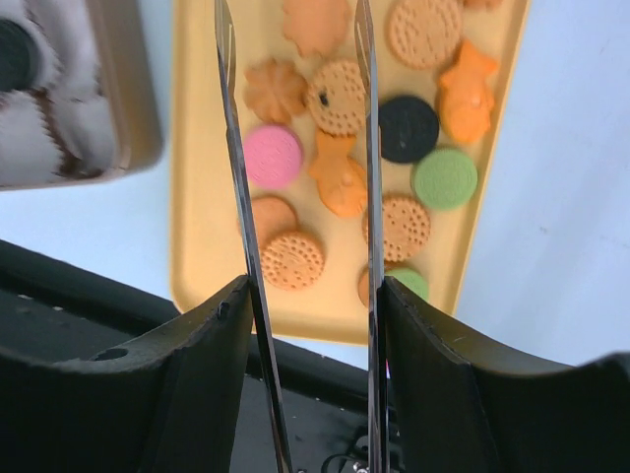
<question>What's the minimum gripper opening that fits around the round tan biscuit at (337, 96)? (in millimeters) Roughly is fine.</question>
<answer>Somewhere near 39 millimeters.</answer>
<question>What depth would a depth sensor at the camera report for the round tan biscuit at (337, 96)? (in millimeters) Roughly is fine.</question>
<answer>Maybe 251 millimeters.</answer>
